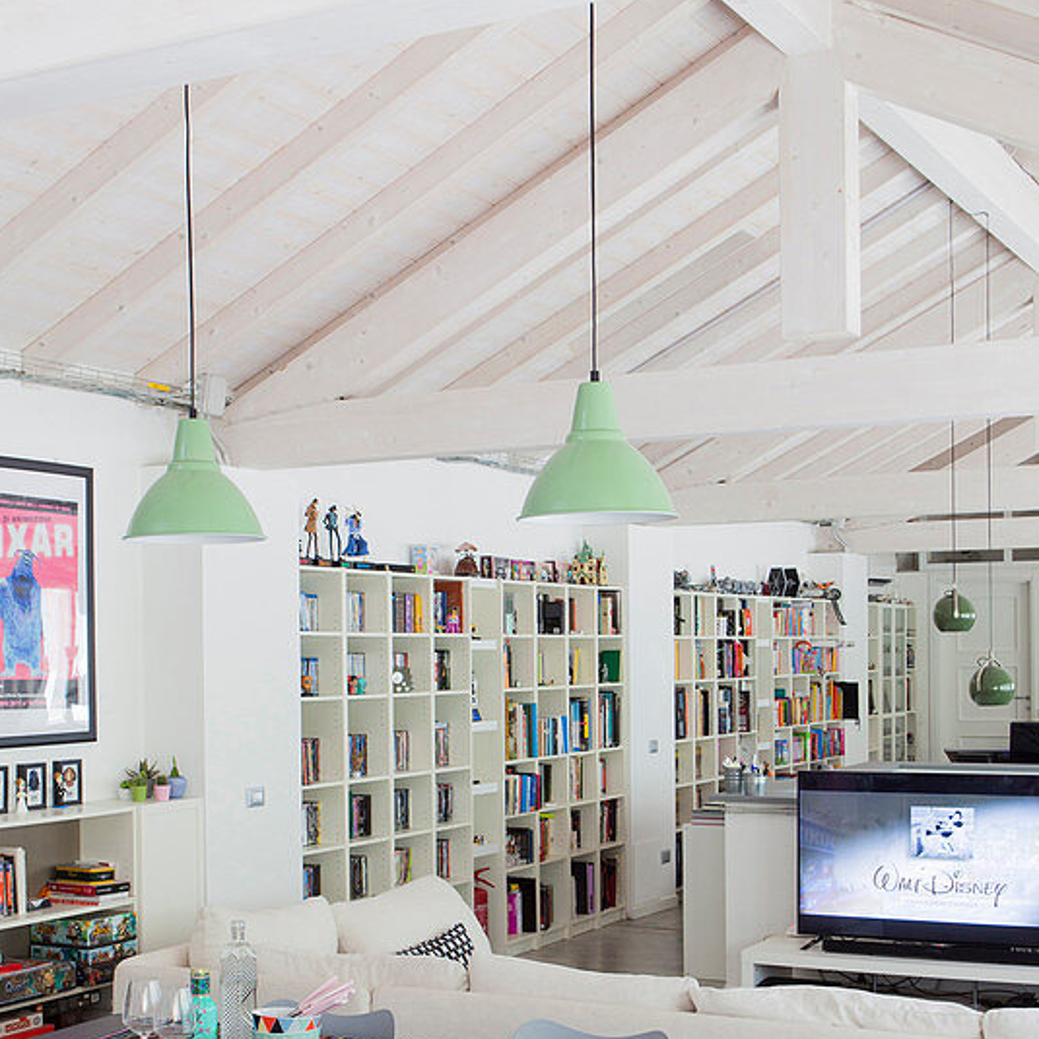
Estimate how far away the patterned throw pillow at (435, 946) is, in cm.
642.6
